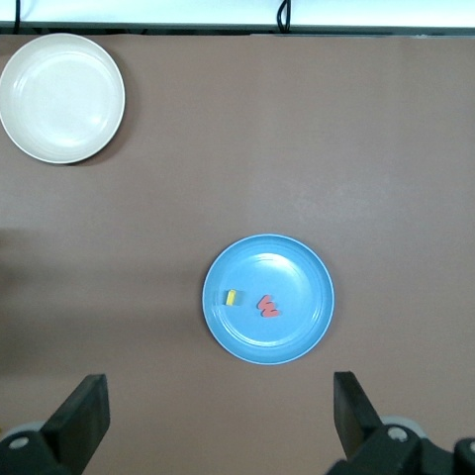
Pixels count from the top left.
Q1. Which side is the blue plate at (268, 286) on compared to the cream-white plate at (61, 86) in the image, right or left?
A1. right

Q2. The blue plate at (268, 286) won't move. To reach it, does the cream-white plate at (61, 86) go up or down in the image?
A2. down

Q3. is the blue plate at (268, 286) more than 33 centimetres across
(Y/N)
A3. N

